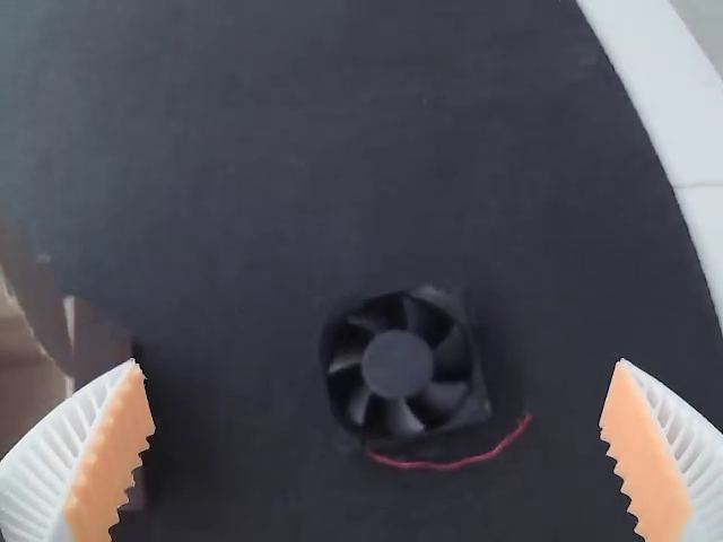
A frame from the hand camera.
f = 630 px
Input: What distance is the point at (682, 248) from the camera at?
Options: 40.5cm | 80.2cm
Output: 40.5cm
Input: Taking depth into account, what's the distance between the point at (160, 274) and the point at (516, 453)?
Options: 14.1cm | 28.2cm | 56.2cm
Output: 28.2cm
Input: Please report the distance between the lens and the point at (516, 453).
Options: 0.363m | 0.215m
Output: 0.363m
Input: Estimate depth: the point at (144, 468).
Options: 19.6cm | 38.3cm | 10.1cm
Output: 38.3cm
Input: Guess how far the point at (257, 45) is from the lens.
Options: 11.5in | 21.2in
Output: 21.2in
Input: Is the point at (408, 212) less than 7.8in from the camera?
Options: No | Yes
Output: No
